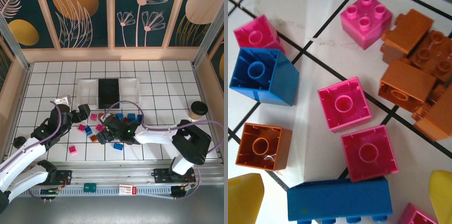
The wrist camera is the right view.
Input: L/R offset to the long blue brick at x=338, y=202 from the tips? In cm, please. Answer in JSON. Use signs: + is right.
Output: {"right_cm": -0.4}
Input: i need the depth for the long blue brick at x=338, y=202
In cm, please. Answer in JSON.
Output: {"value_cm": 11.1}
